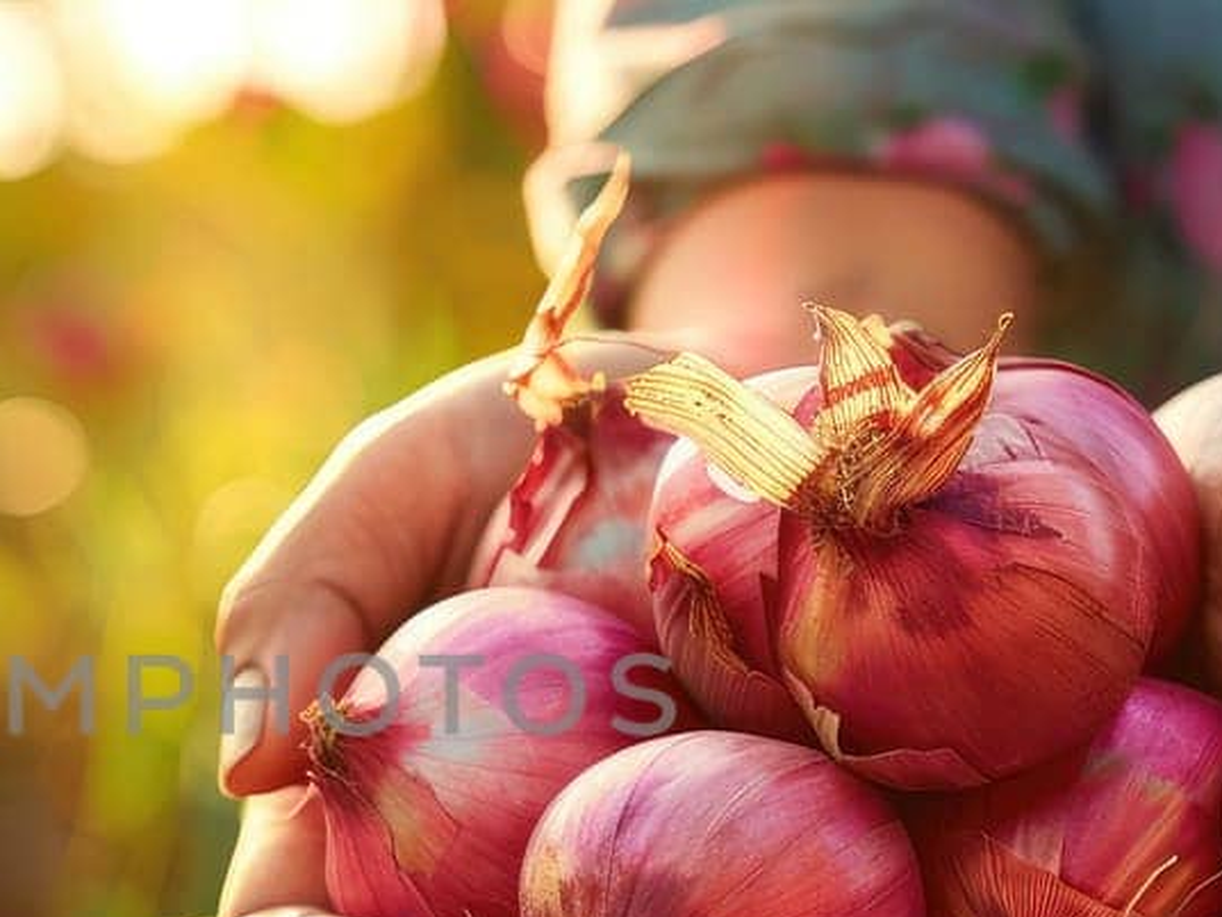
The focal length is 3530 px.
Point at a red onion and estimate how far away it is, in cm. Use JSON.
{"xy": [918, 551], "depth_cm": 42.0}
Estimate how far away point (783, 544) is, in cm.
43.1
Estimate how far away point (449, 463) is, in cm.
50.5
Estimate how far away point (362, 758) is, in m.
0.452
